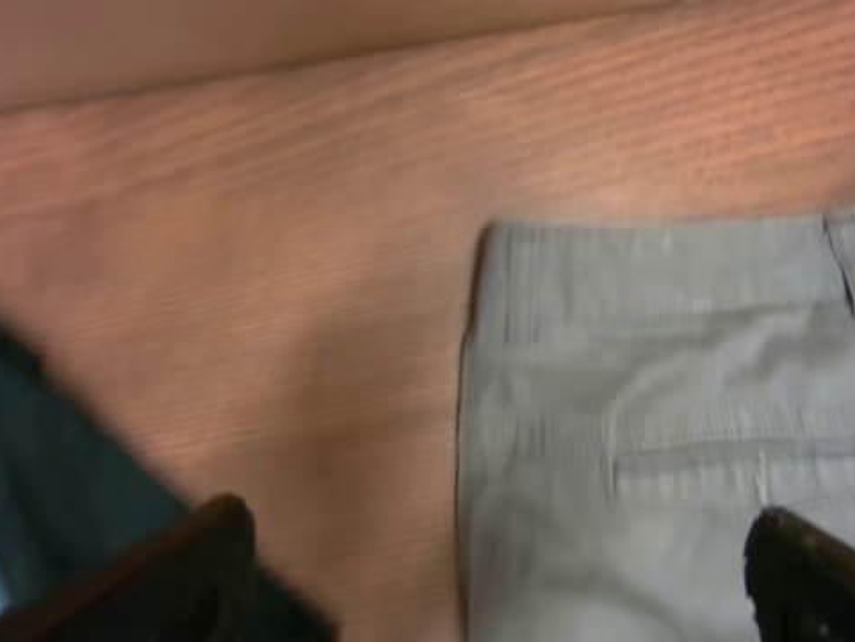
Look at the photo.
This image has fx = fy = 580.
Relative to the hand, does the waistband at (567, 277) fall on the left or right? right
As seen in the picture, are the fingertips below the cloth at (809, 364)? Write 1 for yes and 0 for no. 1
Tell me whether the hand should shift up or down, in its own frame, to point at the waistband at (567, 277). down
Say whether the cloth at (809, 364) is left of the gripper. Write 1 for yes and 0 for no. 0
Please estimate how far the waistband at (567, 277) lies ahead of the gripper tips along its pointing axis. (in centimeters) approx. 17.3cm
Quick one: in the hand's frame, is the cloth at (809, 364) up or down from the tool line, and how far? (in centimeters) 5.9cm down
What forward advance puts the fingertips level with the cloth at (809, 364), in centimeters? approx. 15.5cm
